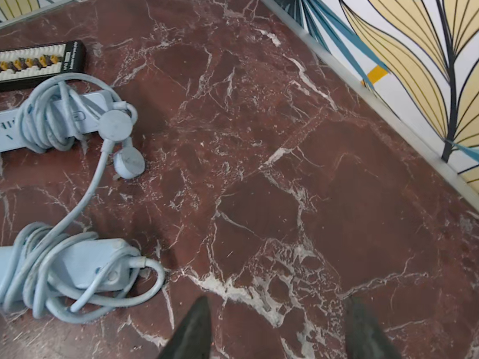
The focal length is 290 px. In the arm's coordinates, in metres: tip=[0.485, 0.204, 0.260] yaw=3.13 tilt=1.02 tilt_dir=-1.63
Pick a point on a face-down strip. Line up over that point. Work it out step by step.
Face-down strip: pixel (2, 279)
Spot straight below the gripper: (260, 329)
Error right in the picture ≈ -0.236 m
Error up in the picture ≈ 0.032 m
Picture right, in the arm's axes = (cos(yaw), sin(yaw)) = (cos(3.13), sin(3.13)) = (-1.000, 0.012)
Picture up, in the arm's axes = (-sin(yaw), cos(yaw)) = (-0.012, -1.000)
Move = error right × picture right + error up × picture up = -0.236 × (-1.000, 0.012) + 0.032 × (-0.012, -1.000) = (0.236, -0.035) m
Target = tip + move = (0.485, 0.204) + (0.236, -0.035) = (0.721, 0.169) m
Distance to move = √(0.236² + (-0.035)²) = 0.239 m
Already lined up (within 0.02 m)? 0.239 ≥ 0.02, so no
